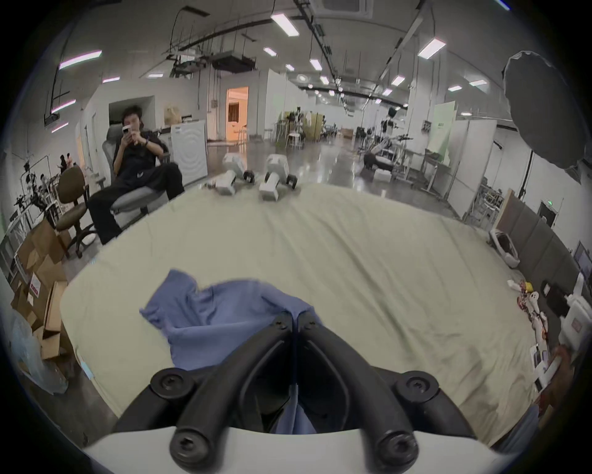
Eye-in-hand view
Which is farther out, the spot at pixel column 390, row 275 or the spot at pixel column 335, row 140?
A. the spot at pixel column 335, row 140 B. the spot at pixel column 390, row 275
A
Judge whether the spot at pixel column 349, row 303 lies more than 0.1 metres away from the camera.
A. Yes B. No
A
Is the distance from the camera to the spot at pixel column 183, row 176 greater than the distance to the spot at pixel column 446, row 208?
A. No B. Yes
A
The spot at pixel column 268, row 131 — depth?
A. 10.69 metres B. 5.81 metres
B
